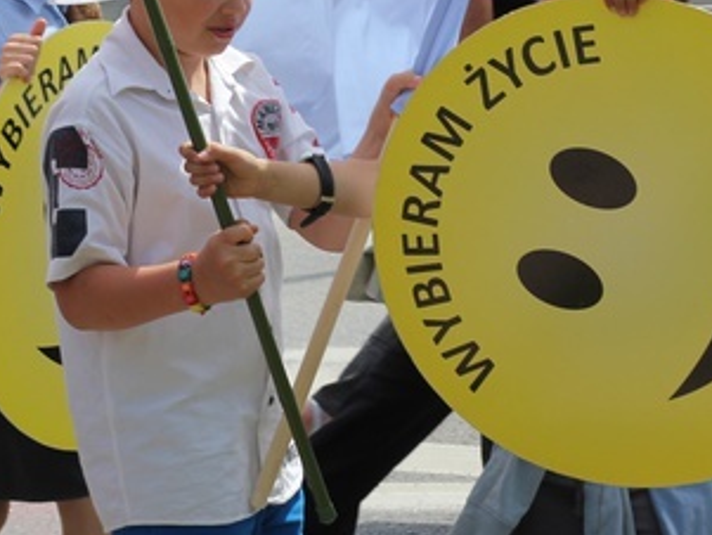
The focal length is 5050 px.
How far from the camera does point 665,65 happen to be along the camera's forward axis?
22.4 feet

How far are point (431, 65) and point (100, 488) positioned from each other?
1000 mm

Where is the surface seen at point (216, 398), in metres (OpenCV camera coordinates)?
(-0.20, 0.18, 7.09)

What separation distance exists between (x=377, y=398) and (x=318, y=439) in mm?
151

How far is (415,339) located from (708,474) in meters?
0.45

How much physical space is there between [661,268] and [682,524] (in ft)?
2.00

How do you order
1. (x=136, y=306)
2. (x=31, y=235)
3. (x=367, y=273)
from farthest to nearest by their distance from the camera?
(x=367, y=273) > (x=31, y=235) > (x=136, y=306)

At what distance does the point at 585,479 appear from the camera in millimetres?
6946

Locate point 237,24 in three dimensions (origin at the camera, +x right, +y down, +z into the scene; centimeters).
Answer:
(-17, -34, 714)

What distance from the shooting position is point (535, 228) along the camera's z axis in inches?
273

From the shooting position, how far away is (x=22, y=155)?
869 cm

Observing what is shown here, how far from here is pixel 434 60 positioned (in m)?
7.76

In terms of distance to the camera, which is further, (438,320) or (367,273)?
(367,273)

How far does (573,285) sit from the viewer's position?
22.7ft

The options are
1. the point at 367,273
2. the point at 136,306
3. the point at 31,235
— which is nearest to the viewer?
the point at 136,306

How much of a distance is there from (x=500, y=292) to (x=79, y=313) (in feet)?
1.90

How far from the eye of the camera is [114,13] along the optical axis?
20062mm

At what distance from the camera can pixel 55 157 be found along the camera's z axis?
6962mm

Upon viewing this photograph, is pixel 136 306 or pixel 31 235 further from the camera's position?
pixel 31 235

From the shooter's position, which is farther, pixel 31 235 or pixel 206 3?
pixel 31 235

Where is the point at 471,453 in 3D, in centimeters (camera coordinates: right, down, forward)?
(31, 49, 1347)

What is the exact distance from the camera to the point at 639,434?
689 cm

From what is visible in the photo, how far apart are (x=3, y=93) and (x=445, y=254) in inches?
74.8
